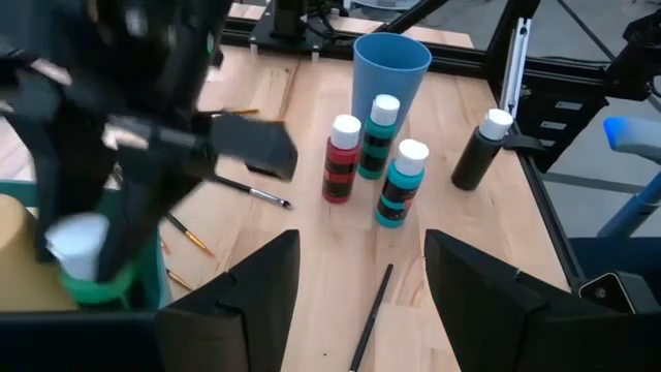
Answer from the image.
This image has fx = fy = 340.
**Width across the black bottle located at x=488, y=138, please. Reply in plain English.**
For the black bottle located at x=488, y=138, the width is 32 mm.

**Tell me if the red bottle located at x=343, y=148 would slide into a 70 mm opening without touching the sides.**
yes

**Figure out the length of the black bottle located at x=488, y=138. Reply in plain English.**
Along its longest axis, the black bottle located at x=488, y=138 measures 101 mm.

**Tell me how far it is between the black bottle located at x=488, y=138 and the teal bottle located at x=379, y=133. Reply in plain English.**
The estimated distance from the teal bottle located at x=379, y=133 to the black bottle located at x=488, y=138 is 115 mm.

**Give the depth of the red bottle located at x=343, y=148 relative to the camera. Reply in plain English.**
Relative to the camera, the red bottle located at x=343, y=148 sits at a depth of 318 mm.

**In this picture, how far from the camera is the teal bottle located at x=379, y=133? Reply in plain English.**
Relative to the camera, the teal bottle located at x=379, y=133 sits at a depth of 357 mm.

